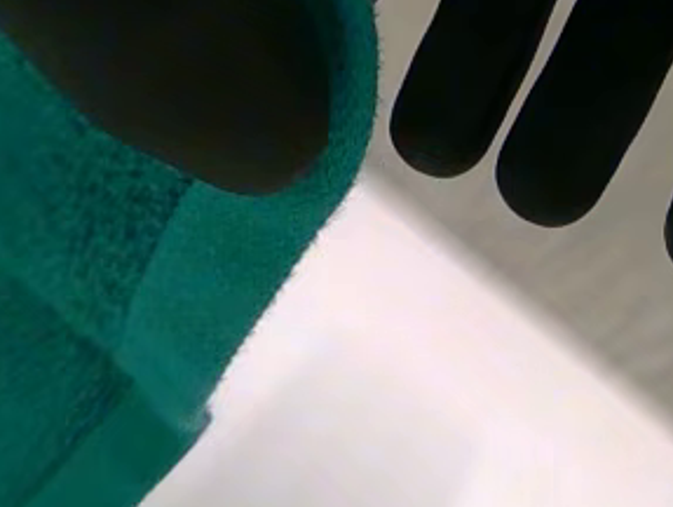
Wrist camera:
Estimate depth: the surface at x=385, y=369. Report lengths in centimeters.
Looks like 52.1 cm.
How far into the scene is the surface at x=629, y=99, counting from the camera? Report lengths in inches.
5.0 in.
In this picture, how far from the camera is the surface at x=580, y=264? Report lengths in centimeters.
That's 65.2 cm.
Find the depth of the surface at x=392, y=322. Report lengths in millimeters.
It's roughly 559 mm from the lens.
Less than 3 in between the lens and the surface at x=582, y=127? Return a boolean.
false
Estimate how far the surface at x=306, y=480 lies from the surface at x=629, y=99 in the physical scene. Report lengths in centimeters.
They're about 33.2 cm apart.
